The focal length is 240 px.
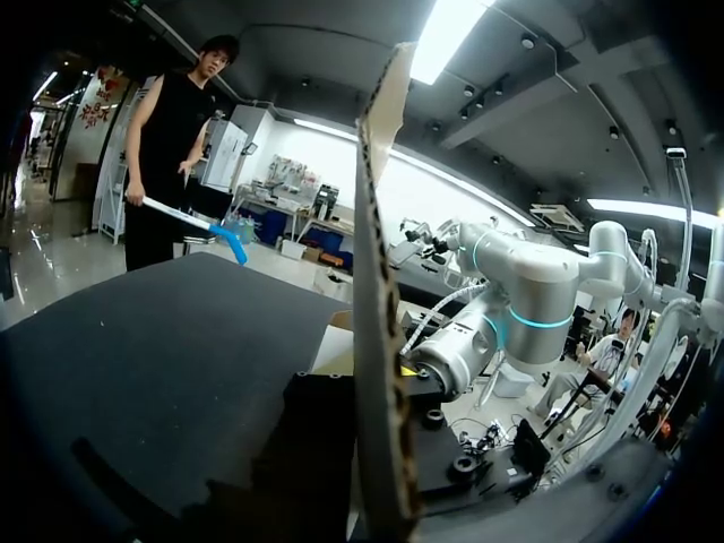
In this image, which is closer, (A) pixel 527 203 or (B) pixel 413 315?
(B) pixel 413 315

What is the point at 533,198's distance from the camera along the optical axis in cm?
444.6

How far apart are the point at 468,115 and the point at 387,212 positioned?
2.48m

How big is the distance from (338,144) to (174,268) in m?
4.84

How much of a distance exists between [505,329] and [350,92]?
16.274ft

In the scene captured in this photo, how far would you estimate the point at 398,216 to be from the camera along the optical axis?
4748mm

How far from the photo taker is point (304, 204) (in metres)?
4.63

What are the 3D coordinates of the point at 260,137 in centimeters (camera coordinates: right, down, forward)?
(-215.0, -267.4, 414.2)

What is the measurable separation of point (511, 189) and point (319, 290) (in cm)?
466.5

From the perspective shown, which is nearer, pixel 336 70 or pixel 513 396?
pixel 513 396

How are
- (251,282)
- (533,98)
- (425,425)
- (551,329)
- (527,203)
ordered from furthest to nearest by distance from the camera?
(527,203) > (533,98) > (251,282) > (551,329) > (425,425)

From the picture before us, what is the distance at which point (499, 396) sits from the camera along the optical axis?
5.735 feet

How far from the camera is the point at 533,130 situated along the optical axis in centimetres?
253.0

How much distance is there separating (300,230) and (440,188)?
9.929 feet

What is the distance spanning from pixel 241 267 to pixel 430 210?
4628 millimetres

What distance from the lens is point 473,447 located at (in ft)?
3.34

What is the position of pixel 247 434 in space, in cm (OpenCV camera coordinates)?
(-12.7, 18.5, 18.9)

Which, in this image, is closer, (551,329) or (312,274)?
(551,329)

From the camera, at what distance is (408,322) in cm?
217.1

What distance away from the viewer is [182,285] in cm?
41.3

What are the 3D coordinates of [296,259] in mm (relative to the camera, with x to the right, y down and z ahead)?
(-1145, -101, 3989)

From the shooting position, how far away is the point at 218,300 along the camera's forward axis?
17.12 inches

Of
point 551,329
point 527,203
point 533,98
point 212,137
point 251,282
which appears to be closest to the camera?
point 551,329
